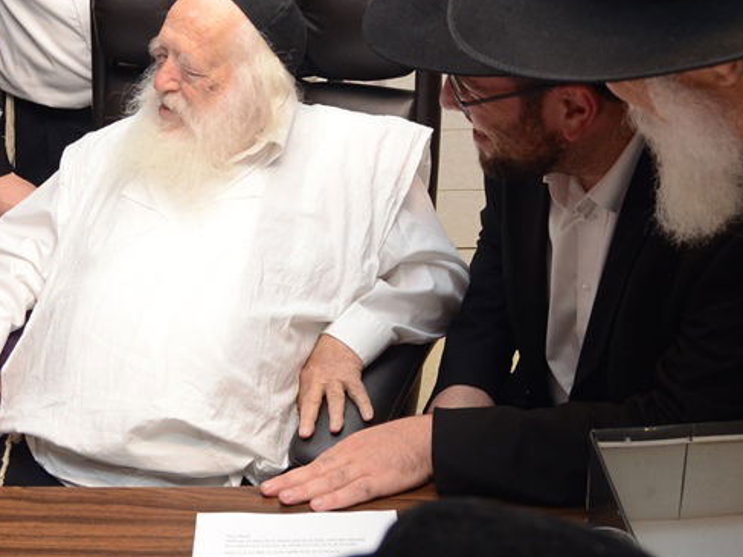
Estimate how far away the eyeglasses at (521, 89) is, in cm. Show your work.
Edge pixels: (444, 79), (552, 88)
True span ≈ 12.0 cm
Span in pixels = √((552 − 444)² + (88 − 79)²) = 108 px
Focal length ≈ 1170 px
Distance = focal length × true span ÷ span in pixels = 1170 × 12.0 ÷ 108 = 130.0 cm
